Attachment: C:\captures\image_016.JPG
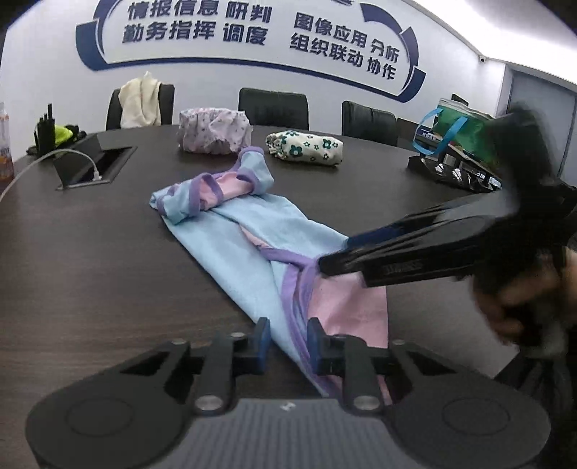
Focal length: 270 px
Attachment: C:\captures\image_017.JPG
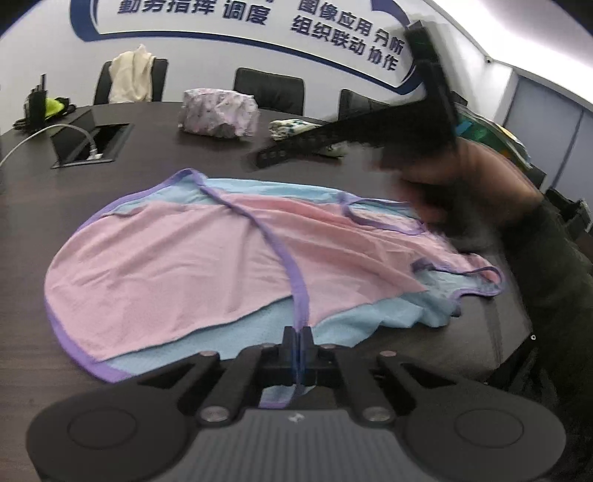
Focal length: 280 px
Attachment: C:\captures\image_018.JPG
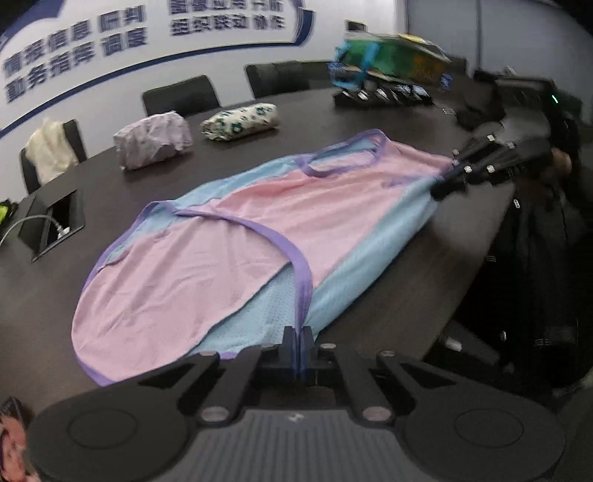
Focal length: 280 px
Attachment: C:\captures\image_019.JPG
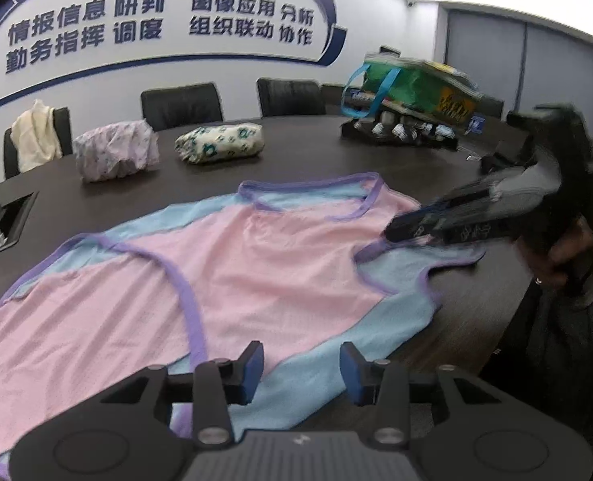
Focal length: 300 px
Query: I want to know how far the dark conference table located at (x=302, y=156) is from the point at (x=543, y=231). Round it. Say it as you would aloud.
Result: Fifty-two centimetres
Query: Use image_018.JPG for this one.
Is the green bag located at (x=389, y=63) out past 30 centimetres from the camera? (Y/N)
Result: Y
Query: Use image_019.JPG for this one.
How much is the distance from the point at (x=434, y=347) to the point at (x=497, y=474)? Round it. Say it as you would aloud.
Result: Seventeen centimetres
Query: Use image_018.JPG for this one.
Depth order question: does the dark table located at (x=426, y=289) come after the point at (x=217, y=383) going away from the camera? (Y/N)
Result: Y
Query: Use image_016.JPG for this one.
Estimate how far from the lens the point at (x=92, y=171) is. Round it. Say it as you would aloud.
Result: Forty-two centimetres
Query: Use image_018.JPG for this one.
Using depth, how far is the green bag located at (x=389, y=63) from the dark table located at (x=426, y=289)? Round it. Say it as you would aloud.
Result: Eighty-two centimetres
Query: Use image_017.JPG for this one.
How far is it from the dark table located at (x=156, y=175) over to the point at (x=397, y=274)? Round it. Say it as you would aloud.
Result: Thirty-four centimetres
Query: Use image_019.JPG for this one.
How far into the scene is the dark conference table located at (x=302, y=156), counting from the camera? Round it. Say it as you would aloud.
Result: Sixty-three centimetres
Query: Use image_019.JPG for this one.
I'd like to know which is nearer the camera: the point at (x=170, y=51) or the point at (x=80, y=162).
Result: The point at (x=80, y=162)
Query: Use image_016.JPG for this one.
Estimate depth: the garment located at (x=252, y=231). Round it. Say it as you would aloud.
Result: Twenty-six centimetres
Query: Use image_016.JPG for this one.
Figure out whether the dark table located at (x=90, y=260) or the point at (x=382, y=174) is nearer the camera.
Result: The dark table located at (x=90, y=260)
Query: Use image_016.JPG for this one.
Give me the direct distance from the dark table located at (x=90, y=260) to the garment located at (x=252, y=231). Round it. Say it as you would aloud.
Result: Seventeen centimetres
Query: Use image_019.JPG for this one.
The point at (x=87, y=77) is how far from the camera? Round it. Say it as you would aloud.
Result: One hundred seventy-four centimetres
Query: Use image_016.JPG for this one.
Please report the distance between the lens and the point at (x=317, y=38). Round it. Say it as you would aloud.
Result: Two hundred eleven centimetres
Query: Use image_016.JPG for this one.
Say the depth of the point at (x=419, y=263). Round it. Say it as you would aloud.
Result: Fourteen centimetres
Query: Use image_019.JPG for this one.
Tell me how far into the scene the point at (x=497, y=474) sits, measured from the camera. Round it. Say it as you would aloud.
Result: Three centimetres
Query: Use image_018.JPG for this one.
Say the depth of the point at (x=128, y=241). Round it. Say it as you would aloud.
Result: Twenty-nine centimetres
